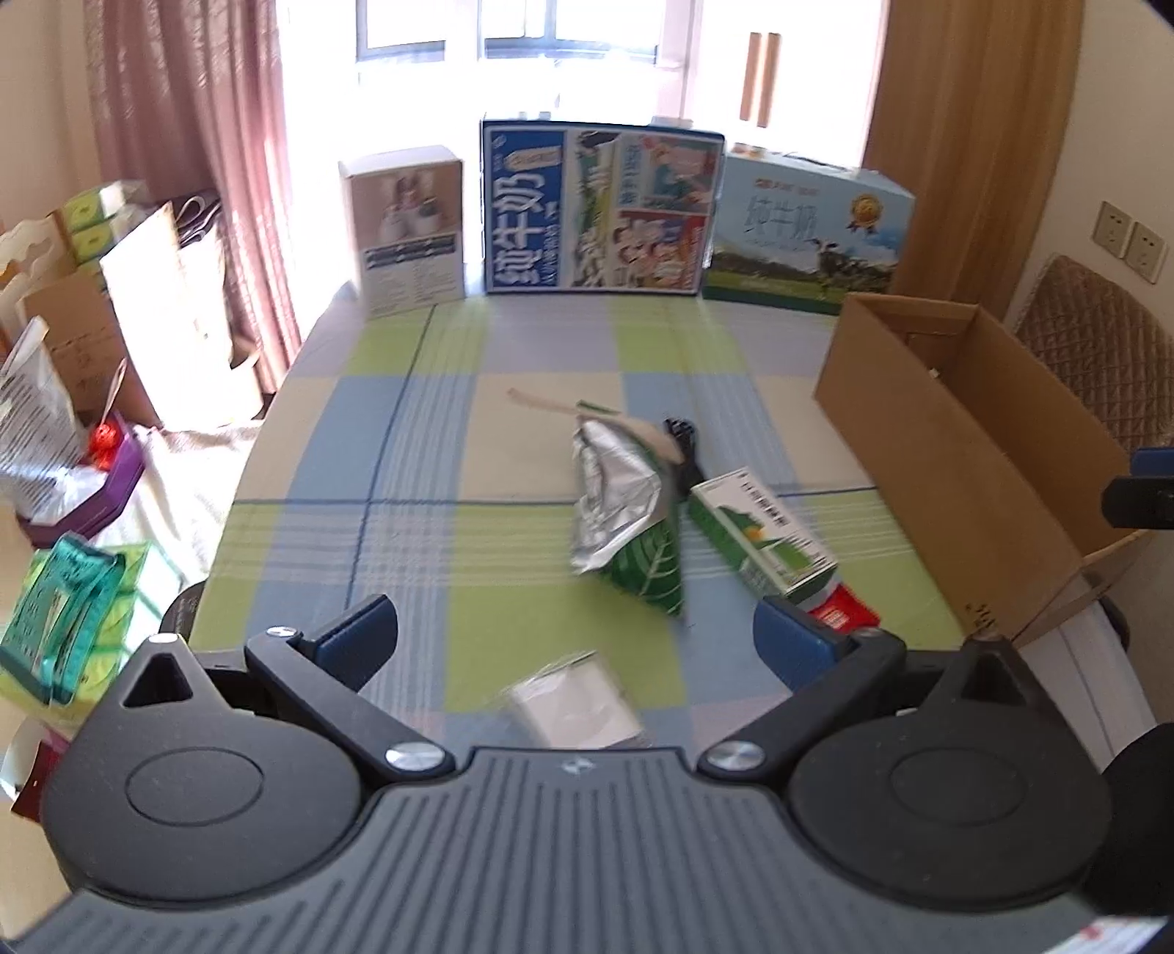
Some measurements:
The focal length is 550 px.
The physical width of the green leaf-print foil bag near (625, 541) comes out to 2.9 inches.
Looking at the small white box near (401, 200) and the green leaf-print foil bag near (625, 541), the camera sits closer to the green leaf-print foil bag.
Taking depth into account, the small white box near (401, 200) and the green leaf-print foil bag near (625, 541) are 17.5 inches apart.
